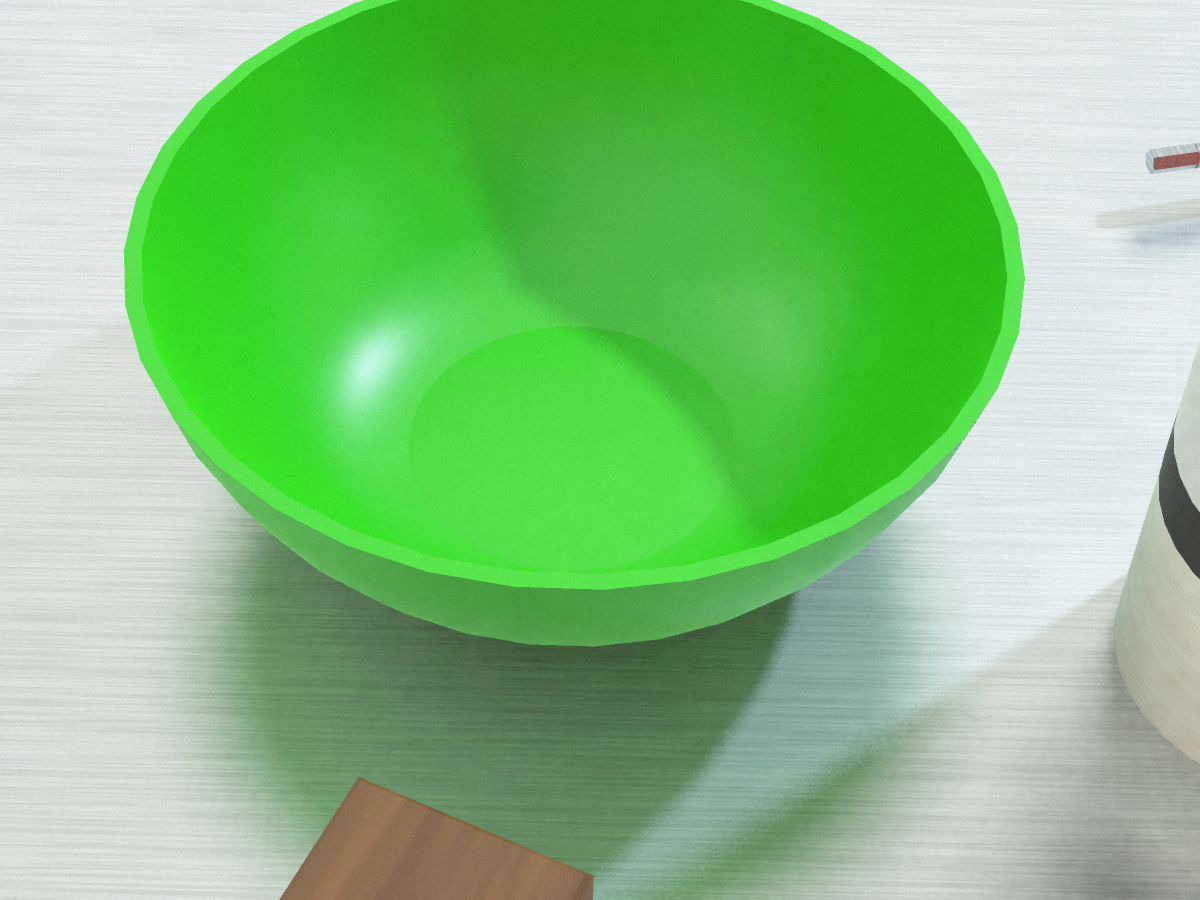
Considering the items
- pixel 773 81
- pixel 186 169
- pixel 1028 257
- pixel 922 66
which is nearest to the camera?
pixel 186 169

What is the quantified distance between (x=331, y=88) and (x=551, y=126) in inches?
1.82

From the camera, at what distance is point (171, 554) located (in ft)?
1.364

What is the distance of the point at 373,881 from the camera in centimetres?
31.8

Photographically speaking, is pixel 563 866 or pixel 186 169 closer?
pixel 563 866

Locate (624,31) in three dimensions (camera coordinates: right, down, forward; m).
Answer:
(0.005, -0.082, 0.446)

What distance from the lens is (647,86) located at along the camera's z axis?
17.71 inches

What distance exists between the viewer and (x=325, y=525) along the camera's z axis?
34.7 cm

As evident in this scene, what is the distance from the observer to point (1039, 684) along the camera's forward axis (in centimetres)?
40.0

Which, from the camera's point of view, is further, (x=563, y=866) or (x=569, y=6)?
(x=569, y=6)

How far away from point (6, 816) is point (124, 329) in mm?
114

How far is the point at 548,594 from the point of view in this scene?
1.122ft

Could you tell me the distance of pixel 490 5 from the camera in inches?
17.37

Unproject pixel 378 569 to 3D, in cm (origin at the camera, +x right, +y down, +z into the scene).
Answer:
(-3.4, 1.8, 34.8)

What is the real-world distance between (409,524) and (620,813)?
0.070 meters

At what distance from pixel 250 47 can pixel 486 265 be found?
9.8 cm

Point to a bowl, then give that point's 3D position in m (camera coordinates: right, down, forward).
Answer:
(573, 304), at (-0.005, -0.029, 0.454)

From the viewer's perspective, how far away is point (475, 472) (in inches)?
16.73
